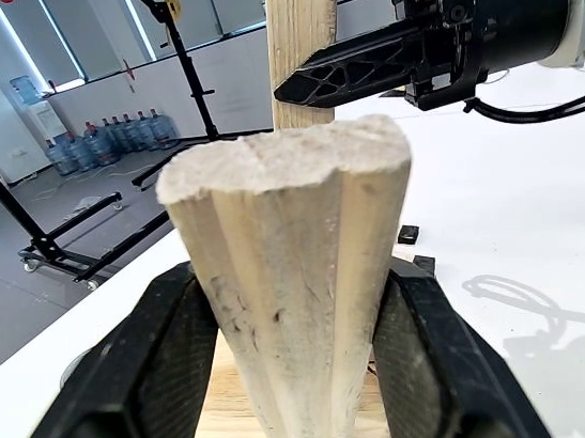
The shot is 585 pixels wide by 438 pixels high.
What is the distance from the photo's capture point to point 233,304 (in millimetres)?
72

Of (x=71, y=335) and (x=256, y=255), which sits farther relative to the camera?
(x=71, y=335)

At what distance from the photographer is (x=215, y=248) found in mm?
64

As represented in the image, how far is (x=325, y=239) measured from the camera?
0.203 feet

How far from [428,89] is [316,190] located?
0.144 meters

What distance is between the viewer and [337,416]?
10.3 cm

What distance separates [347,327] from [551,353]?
0.236 m

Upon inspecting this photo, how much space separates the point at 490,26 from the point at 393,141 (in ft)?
0.448

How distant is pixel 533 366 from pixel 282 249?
251 mm

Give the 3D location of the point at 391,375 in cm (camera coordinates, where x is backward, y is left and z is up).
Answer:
(-7.1, -2.2, -3.5)

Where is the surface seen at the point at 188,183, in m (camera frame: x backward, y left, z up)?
(-0.060, 0.019, 0.006)

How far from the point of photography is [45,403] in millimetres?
296

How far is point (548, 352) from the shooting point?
0.732 ft

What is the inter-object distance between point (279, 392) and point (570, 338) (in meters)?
0.251

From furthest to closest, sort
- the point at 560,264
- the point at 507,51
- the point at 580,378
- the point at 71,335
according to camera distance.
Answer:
the point at 71,335 > the point at 560,264 > the point at 580,378 > the point at 507,51

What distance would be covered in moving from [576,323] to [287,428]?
254 mm

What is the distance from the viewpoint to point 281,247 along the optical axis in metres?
0.061

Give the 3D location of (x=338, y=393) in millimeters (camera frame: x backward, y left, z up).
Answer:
(-94, -14, -52)

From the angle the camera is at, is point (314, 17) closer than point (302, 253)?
No

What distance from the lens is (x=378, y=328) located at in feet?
0.267

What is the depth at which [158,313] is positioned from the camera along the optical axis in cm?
6.4

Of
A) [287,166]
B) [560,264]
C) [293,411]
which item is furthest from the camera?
[560,264]

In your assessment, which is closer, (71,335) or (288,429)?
(288,429)
